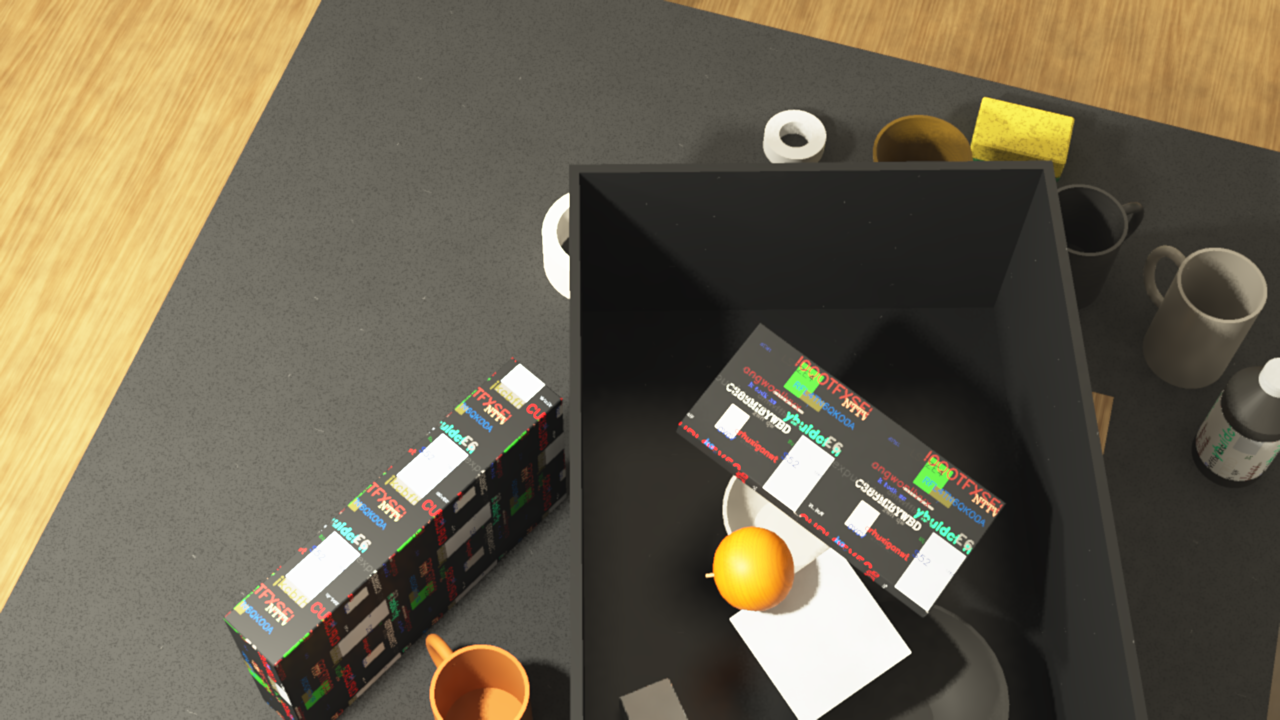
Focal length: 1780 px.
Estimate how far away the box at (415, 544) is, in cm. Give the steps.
Actual size ≈ 31.9 cm
Opposite edges: (258, 687), (562, 412)
Size in the image = √((562 − 258)² + (687 − 412)²) = 410 px
Distance from the camera = focal length × actual size / size in the image = 1780 × 31.9 / 410 = 138.5 cm
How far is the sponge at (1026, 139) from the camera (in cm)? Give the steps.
Actual size ≈ 9.1 cm
Opposite edges: (975, 127), (1067, 150)
Size in the image = √((1067 − 975)² + (150 − 127)²) = 95 px
Distance from the camera = focal length × actual size / size in the image = 1780 × 9.1 / 95 = 170.5 cm
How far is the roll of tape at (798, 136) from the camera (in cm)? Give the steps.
Actual size ≈ 5.9 cm
Opposite edges: (764, 136), (825, 136)
Size in the image = 825 − 764 = 61 px
Distance from the camera = focal length × actual size / size in the image = 1780 × 5.9 / 61 = 172.2 cm
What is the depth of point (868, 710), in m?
1.455
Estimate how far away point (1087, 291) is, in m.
1.634
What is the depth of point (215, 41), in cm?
284.3
